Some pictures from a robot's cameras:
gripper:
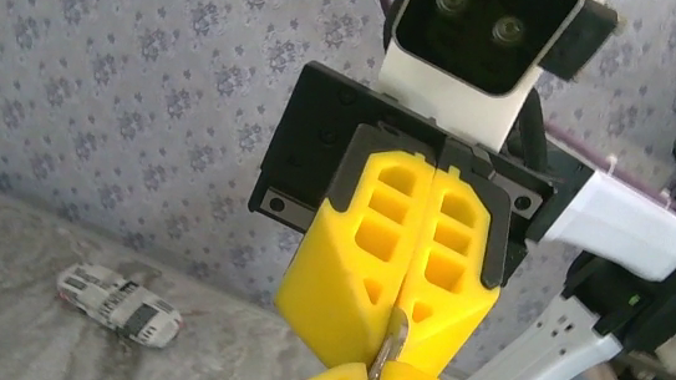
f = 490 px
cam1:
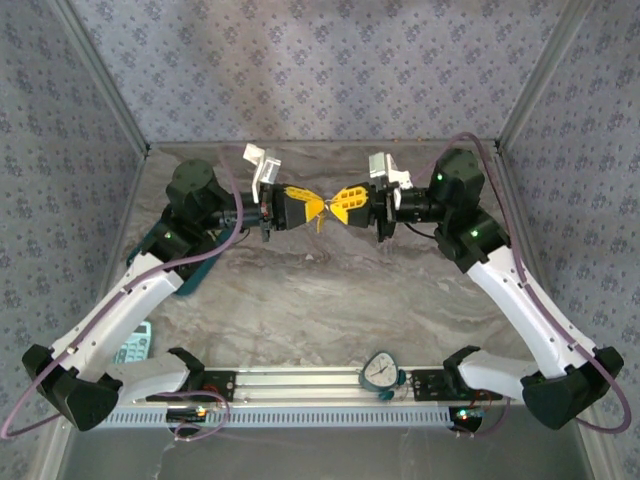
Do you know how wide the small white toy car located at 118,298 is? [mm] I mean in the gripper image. About 66 mm.
